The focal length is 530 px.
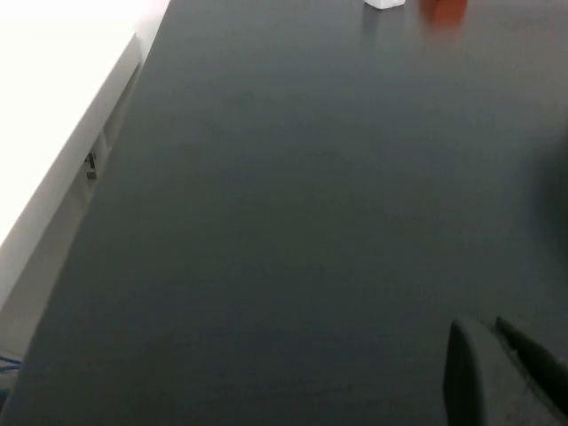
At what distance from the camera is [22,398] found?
8.40 inches

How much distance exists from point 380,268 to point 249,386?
0.301 feet

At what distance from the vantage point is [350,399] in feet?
0.697

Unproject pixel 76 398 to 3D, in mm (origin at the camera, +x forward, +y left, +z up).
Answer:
(213, 80, -70)

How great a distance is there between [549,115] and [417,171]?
5.05 inches

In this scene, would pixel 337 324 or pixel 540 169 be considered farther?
pixel 540 169

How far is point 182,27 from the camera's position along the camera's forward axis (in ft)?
1.700

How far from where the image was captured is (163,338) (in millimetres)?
235

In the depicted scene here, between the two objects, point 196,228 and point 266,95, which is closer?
point 196,228

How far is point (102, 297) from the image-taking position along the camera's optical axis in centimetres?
25.3

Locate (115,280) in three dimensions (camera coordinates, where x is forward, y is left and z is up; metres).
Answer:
(0.262, 0.080, -0.030)

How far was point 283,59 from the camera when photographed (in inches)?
18.12

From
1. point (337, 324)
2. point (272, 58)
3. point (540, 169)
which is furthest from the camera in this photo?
point (272, 58)

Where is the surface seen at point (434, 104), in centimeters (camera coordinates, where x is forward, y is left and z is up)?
(39.7, -11.3, 8.5)

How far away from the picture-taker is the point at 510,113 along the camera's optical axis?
1.269 ft

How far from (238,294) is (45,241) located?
21.0cm

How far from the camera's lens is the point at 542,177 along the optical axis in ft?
1.070

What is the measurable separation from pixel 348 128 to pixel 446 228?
0.380 ft

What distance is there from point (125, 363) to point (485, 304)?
0.163m

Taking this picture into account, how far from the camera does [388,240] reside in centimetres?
28.3

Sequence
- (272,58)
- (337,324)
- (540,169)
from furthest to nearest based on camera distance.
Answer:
(272,58) → (540,169) → (337,324)

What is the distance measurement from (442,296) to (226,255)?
108 mm
